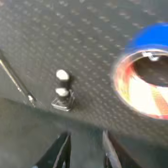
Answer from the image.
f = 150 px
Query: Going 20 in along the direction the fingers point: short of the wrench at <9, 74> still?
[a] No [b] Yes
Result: a
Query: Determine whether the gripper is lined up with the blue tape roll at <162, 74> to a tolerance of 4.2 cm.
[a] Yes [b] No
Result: b
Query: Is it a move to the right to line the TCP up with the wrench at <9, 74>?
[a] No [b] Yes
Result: a
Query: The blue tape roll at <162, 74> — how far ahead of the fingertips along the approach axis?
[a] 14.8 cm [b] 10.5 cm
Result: b
